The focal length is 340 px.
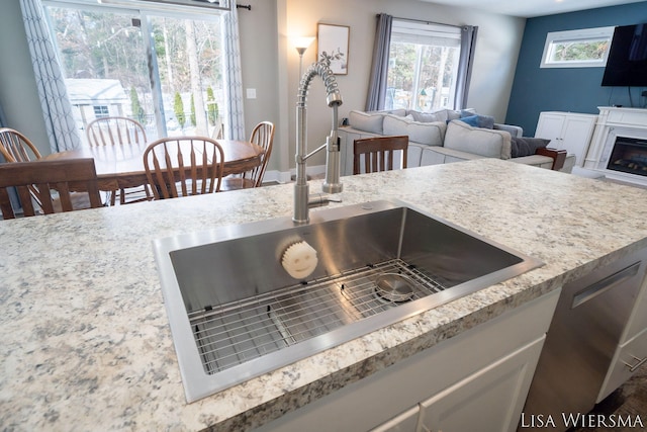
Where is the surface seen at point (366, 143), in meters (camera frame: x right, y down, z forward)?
(0.23, -0.40, 1.83)

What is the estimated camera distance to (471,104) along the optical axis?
20.8ft

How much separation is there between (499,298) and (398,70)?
18.0 ft

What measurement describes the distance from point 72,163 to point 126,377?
100 centimetres

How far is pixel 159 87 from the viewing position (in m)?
3.81

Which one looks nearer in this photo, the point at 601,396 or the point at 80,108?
the point at 601,396

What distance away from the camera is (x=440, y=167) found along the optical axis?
5.68 ft

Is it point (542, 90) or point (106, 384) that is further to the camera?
point (542, 90)

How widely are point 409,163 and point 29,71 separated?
12.6ft

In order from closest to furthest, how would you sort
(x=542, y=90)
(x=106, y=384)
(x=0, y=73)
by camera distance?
1. (x=106, y=384)
2. (x=0, y=73)
3. (x=542, y=90)

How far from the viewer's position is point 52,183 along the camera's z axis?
1.19 m

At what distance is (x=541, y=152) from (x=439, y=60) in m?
3.07

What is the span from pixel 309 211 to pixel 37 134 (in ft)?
12.2

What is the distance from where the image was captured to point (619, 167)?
17.2 feet

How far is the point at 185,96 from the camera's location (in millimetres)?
3996

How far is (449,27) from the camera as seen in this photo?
18.2 ft

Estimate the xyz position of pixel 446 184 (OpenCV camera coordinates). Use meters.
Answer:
(0.52, -0.13, 1.44)

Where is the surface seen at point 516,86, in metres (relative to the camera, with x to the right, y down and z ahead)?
(3.81, -2.56, 6.67)

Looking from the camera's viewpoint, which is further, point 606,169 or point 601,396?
point 606,169

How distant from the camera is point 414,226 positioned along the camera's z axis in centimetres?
113

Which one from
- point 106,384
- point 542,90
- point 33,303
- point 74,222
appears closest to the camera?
point 106,384

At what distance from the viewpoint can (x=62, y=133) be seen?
3318mm

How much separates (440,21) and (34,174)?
5960mm
